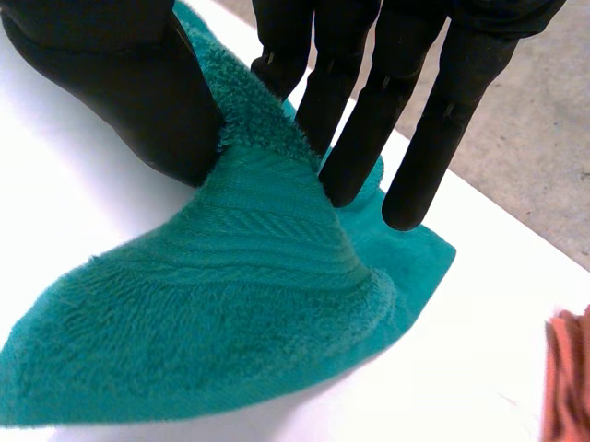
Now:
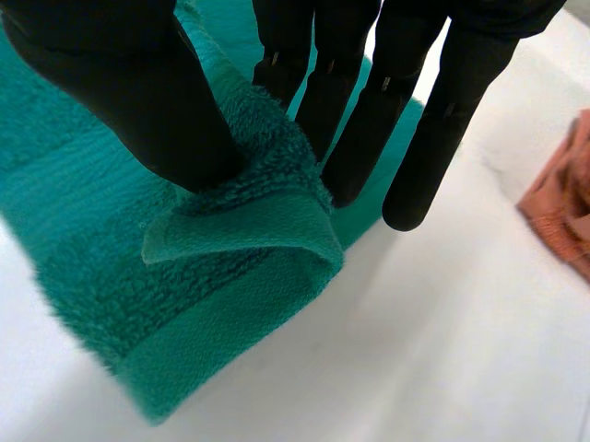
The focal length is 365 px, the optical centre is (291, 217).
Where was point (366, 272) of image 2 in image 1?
out of view
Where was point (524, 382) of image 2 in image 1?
out of view
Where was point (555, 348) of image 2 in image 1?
out of view
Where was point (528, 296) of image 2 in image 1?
out of view
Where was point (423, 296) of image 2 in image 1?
out of view
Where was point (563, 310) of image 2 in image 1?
out of view
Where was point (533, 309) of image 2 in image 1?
out of view
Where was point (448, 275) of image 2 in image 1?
out of view
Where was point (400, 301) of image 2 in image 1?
out of view
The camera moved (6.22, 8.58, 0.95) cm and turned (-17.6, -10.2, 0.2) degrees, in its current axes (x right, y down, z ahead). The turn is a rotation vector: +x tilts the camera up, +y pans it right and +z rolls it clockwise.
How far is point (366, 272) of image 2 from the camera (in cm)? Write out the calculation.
In image 1: out of view, so can't triangulate
Estimated depth ≈ 18.4 cm
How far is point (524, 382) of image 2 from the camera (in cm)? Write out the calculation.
In image 1: out of view, so can't triangulate
Estimated depth ≈ 17.7 cm
